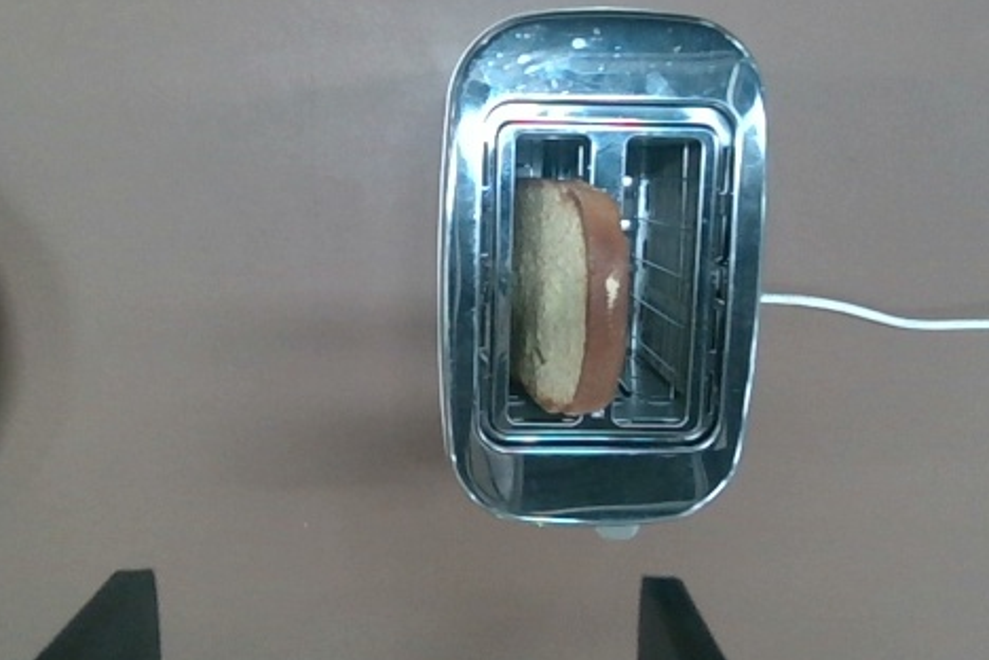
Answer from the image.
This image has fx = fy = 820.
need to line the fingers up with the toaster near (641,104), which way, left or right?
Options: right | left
right

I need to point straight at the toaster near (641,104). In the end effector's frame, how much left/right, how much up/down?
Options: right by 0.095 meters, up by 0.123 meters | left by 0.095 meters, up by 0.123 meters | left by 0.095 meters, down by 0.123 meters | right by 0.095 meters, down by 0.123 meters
right by 0.095 meters, up by 0.123 meters

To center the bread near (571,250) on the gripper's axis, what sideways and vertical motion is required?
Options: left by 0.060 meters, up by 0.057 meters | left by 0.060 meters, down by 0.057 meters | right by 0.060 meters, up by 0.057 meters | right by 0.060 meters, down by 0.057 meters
right by 0.060 meters, up by 0.057 meters

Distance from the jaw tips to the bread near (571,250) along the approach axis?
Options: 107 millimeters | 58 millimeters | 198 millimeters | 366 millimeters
198 millimeters

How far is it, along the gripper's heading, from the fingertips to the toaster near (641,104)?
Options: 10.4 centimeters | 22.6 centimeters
22.6 centimeters

